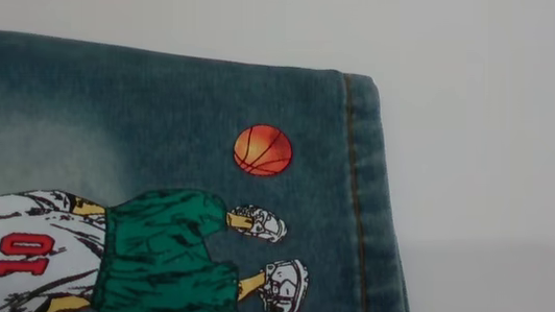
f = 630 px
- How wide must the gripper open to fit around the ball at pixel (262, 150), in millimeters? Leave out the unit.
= 27
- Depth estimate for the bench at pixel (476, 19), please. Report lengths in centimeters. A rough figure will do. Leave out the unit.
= 36
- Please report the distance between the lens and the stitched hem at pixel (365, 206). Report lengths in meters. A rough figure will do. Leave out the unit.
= 0.28
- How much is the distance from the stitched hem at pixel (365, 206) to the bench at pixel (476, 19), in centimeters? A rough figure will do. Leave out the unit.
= 14
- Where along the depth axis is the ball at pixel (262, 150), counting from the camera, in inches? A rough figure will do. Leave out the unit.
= 11
